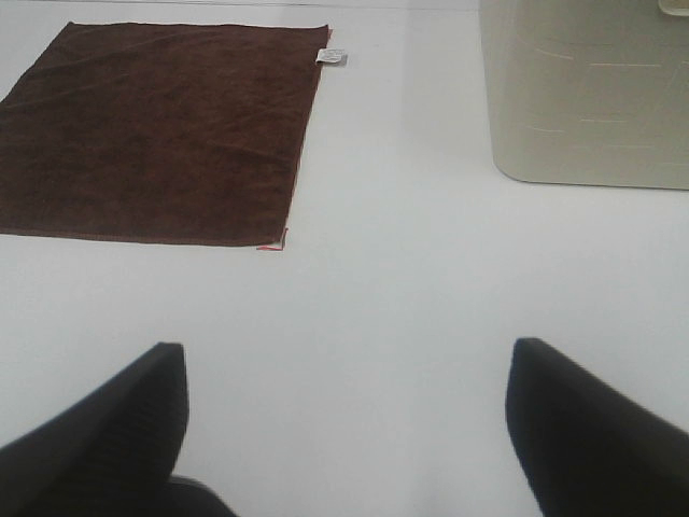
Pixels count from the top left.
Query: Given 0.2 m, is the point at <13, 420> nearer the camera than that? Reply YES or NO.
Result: NO.
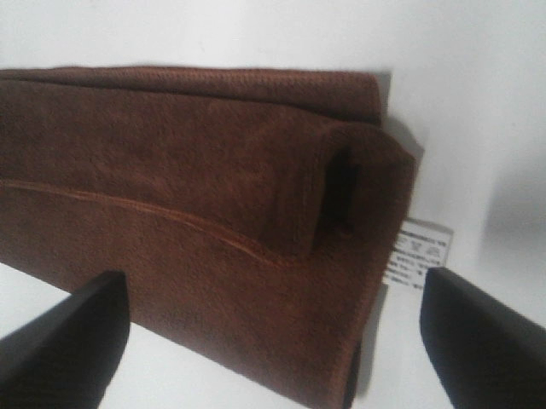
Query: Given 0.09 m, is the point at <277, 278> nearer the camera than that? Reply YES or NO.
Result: NO.
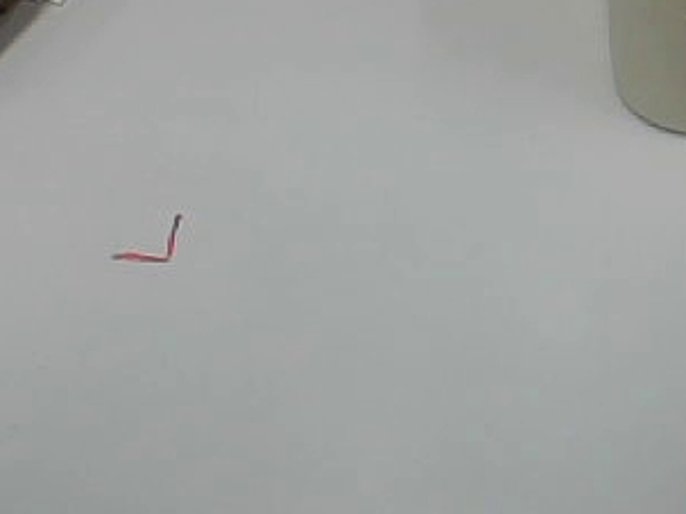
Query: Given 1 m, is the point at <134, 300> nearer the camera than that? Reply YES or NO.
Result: YES.
